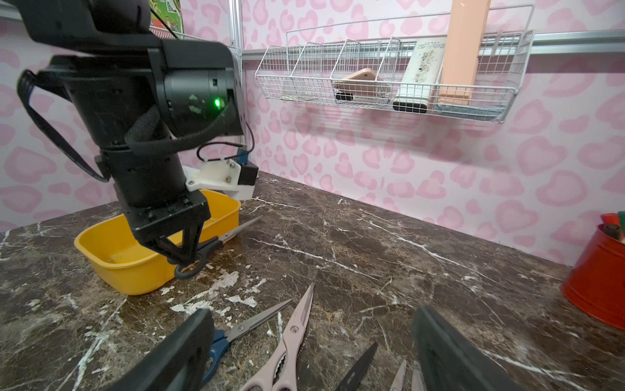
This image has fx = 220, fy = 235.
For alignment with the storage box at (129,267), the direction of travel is left.
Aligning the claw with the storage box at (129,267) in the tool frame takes 25.1 cm to the left and 12.9 cm down.
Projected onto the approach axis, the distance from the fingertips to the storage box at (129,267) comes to 16.3 cm.
